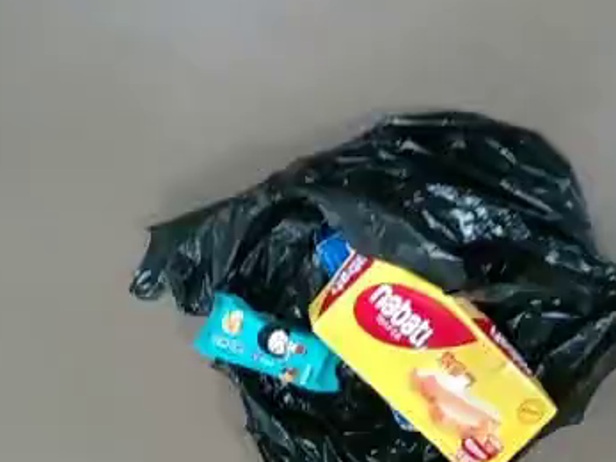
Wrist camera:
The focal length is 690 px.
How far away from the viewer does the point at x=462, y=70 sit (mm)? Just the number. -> 565
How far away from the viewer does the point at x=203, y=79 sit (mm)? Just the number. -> 588
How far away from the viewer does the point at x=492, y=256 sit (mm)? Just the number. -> 559
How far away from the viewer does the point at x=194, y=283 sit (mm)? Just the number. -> 620
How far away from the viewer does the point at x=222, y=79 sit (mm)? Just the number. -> 587
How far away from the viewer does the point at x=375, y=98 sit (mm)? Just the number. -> 577
